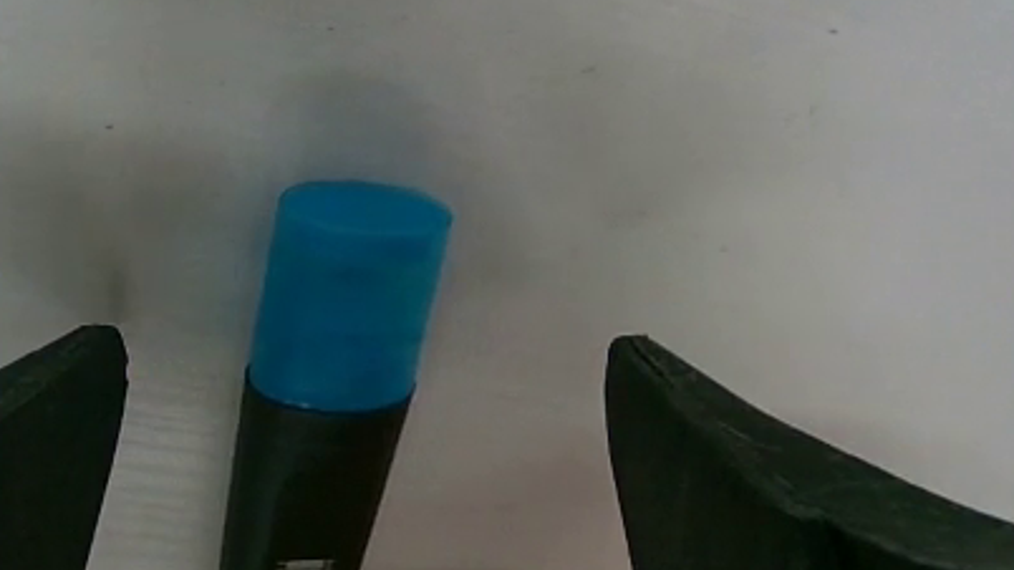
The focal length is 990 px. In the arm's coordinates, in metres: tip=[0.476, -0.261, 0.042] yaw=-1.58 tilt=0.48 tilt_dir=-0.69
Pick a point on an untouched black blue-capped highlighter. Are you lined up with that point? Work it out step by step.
Untouched black blue-capped highlighter: pixel (324, 424)
Going straight down, the gripper lands at: (360, 350)
Offset right in the image ≈ -0.007 m
Offset up in the image ≈ -0.010 m
Image right, in the arm's axes = (cos(yaw), sin(yaw)) = (cos(-1.58), sin(-1.58)) = (-0.009, -1.000)
Image up, in the arm's axes = (-sin(yaw), cos(yaw)) = (1.000, -0.009)
Move = offset right × image right + offset up × image up = -0.007 × (-0.009, -1.000) + (-0.010) × (1.000, -0.009) = (-0.010, 0.007) m
Goal = tip + move = (0.476, -0.261) + (-0.010, 0.007) = (0.466, -0.254) m
Distance to move = √((-0.010)² + 0.007²) = 0.012 m
Lined up (within 0.02 m)? 0.012 < 0.02, so yes
